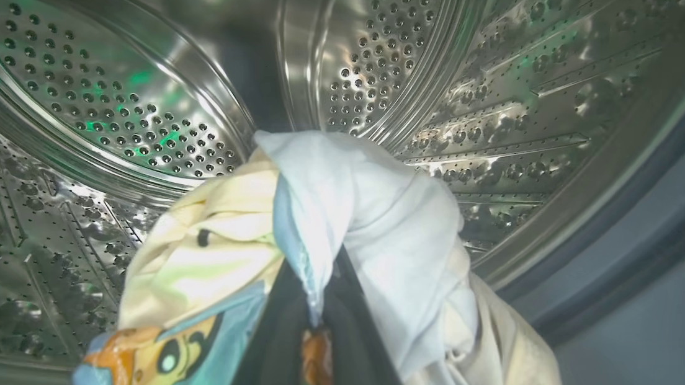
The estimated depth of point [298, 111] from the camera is 0.324 m.
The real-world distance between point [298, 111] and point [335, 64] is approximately 0.063 m.
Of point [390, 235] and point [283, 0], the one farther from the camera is point [283, 0].
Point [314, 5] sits 0.273 m from the camera.
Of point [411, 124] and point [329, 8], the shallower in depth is point [329, 8].
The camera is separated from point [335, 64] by 0.315 m.
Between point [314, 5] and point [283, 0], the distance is 0.031 m.
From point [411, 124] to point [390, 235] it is 0.253 m.
